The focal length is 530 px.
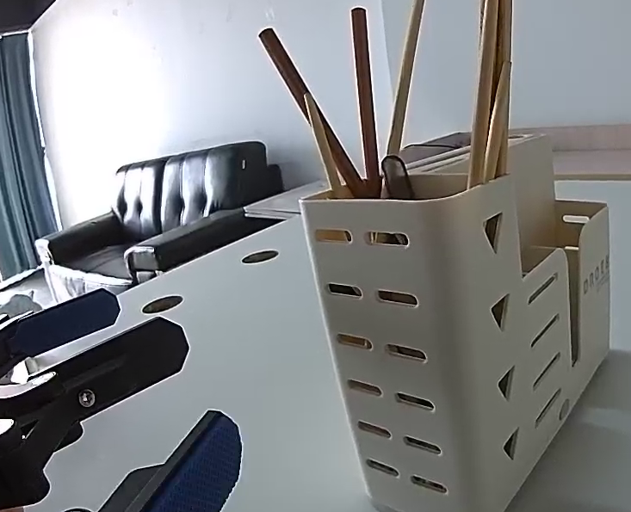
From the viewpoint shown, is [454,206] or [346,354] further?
[346,354]

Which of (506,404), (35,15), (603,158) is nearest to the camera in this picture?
(506,404)

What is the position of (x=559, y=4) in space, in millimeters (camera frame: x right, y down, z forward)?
(695, -780, 1355)

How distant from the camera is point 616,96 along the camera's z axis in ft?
4.369

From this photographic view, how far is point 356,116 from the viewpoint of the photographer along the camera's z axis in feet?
7.481

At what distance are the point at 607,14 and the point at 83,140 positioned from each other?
4050 millimetres

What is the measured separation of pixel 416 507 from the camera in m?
0.257

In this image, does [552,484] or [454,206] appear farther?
[552,484]

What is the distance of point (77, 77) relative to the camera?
3983 mm

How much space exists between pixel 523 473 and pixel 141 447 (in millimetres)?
293

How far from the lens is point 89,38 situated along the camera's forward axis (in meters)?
3.721

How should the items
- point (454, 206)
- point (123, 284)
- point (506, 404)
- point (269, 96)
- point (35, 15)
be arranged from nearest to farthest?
1. point (454, 206)
2. point (506, 404)
3. point (123, 284)
4. point (269, 96)
5. point (35, 15)

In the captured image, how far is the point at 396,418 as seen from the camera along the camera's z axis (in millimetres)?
242

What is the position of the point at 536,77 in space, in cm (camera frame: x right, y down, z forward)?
(66.4, -56.7, 148.2)

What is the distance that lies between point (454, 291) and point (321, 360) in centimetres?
29.9

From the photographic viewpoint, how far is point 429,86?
1.745 metres

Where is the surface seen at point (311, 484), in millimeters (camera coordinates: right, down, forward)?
(-8, 145, 319)

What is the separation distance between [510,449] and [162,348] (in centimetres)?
18.3

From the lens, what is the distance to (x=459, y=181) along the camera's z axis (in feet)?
0.793

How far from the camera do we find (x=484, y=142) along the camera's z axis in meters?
0.203

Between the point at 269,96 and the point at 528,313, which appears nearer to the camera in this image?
the point at 528,313

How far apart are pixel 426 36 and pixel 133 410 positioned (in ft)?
5.293

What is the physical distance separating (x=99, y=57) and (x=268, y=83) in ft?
6.357
